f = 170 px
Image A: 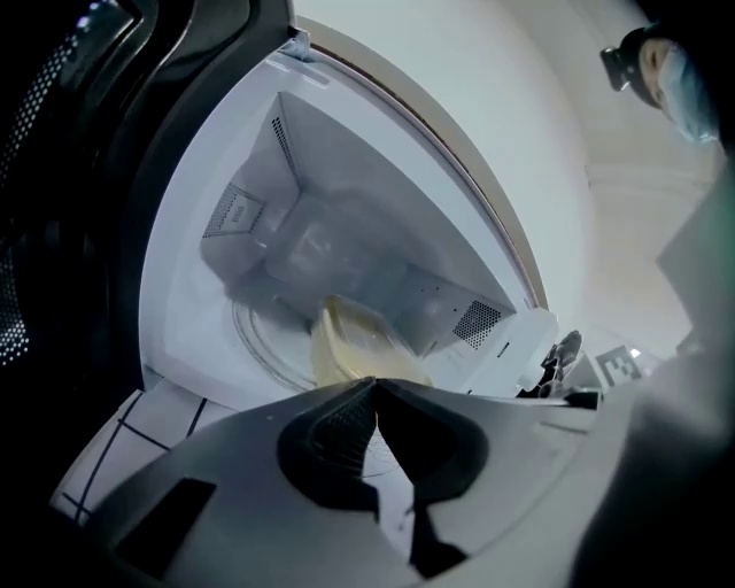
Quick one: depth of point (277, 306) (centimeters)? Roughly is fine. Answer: 23
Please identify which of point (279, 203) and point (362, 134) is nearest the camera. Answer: point (362, 134)
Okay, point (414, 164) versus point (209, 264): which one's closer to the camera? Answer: point (414, 164)
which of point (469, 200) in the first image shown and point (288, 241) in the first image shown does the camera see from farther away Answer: point (288, 241) in the first image shown
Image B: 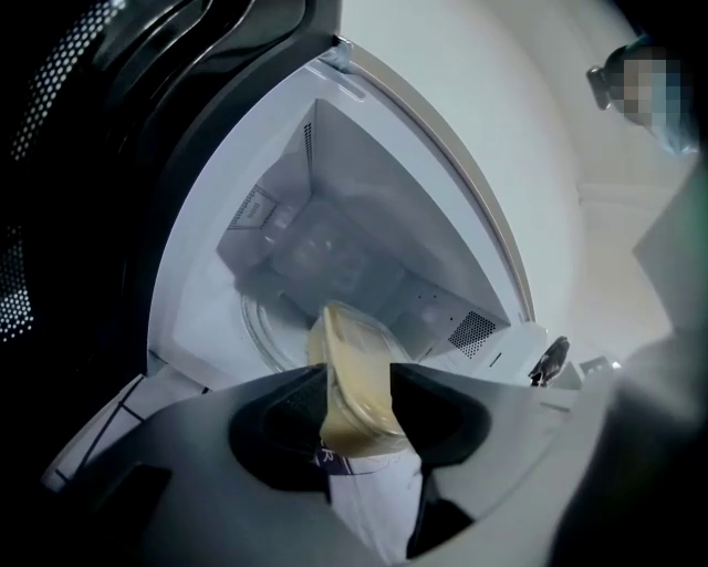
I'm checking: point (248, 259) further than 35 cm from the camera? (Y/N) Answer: N
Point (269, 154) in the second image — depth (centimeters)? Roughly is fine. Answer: 7
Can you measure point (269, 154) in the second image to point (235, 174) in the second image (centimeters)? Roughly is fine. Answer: 2
